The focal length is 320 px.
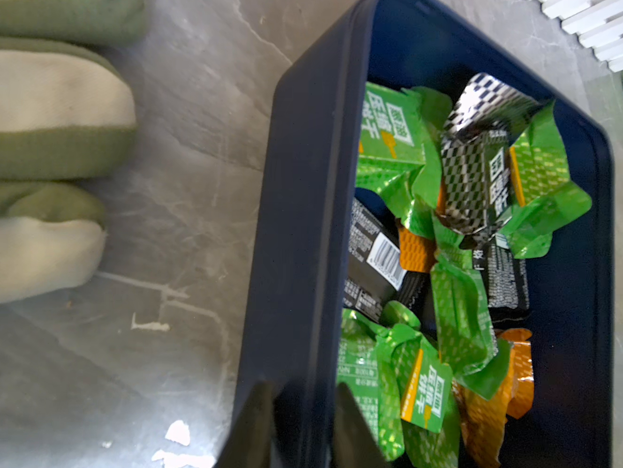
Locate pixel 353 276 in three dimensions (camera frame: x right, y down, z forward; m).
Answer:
(0.018, 0.017, 0.139)

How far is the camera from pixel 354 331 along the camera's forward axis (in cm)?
13.4

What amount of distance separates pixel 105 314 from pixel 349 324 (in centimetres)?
9.2

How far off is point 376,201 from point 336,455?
10.0 cm

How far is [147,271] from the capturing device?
11.1cm

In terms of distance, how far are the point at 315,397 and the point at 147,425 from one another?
0.070 metres

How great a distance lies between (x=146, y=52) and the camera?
11.0 cm

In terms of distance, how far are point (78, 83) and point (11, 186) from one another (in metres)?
0.033

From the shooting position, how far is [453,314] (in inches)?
6.13

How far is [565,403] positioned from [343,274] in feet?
0.620

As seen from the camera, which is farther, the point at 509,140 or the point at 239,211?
the point at 509,140

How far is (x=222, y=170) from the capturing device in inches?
4.93

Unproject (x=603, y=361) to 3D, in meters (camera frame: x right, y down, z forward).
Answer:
(0.157, 0.064, 0.181)

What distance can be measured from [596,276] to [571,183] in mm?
61

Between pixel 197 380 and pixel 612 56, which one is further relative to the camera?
pixel 612 56

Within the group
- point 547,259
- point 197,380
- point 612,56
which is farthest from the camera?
point 612,56

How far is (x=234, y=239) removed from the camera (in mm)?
128

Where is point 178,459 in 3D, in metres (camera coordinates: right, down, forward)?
(-0.049, 0.078, 0.116)

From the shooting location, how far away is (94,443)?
0.335ft

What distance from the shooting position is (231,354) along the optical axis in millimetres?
127

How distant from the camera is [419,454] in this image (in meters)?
0.162

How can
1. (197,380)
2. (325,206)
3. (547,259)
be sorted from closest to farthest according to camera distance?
1. (325,206)
2. (197,380)
3. (547,259)

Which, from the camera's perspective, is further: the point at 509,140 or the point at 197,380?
the point at 509,140
